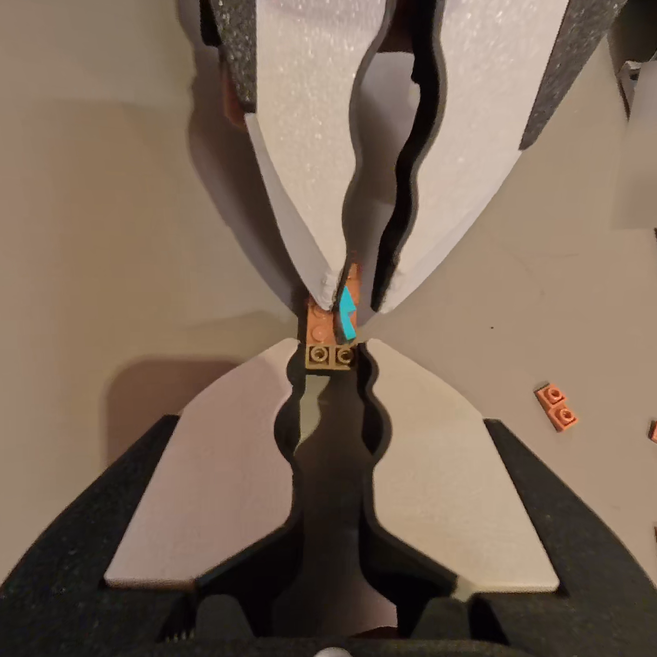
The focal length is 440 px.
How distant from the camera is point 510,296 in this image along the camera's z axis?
6.81 inches

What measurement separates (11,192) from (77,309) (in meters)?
0.049

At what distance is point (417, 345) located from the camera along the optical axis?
160 millimetres

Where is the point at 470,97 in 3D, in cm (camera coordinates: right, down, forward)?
(3.3, -5.1, 10.5)

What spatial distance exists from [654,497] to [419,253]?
12.9 cm

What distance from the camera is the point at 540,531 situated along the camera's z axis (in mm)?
67

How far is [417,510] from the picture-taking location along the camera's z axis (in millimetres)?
71

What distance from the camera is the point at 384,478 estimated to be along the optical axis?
78 millimetres

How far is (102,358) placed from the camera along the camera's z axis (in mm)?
142

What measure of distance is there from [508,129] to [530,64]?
13 mm

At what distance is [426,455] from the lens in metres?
0.083

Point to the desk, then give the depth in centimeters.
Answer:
(38, 193), 15.9 centimeters

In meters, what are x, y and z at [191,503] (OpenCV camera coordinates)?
(-0.023, 0.031, 0.072)

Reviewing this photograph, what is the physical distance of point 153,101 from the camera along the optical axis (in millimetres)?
180
